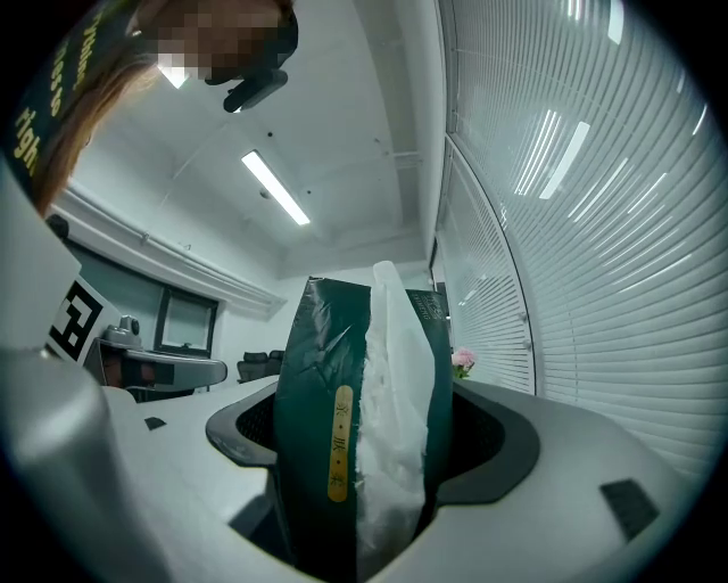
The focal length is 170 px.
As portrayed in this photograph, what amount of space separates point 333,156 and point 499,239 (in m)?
2.376

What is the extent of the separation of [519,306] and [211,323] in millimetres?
3815

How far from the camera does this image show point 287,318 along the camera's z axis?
329.2 cm

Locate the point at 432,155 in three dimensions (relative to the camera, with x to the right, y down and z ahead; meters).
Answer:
(0.654, -1.288, 1.323)

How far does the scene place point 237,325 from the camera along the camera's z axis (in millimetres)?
2681

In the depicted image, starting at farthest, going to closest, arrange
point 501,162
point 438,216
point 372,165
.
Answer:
point 372,165 > point 438,216 > point 501,162

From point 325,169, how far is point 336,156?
10.23 inches

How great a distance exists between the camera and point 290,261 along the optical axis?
3772mm

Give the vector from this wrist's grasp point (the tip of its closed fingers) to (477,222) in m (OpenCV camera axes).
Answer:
(0.669, -0.453, 0.756)

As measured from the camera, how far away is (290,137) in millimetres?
1676

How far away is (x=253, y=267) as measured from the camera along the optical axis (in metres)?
3.058

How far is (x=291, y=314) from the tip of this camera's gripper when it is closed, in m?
3.519

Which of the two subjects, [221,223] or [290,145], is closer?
[290,145]

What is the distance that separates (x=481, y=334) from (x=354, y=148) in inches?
100.90

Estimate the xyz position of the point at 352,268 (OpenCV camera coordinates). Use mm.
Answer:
(-229, -436, 3271)

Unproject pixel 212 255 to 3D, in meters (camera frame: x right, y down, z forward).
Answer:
(-2.462, -0.572, 2.228)

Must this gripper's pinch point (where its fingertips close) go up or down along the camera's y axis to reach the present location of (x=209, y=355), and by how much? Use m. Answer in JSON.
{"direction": "down", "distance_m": 1.061}

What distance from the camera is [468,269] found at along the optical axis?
1.115 meters

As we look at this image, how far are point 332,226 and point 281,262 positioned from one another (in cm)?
152.9

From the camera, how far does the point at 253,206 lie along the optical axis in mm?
2600

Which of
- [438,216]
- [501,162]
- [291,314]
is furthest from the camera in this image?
[291,314]

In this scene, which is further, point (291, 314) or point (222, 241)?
point (291, 314)

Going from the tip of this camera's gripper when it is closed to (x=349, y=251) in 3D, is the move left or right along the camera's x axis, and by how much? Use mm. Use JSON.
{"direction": "left", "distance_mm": 280}

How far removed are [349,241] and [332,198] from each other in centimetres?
97.0

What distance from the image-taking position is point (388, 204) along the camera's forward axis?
2.942 meters

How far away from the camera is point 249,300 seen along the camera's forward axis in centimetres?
291.3

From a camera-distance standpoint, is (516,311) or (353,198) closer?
(516,311)
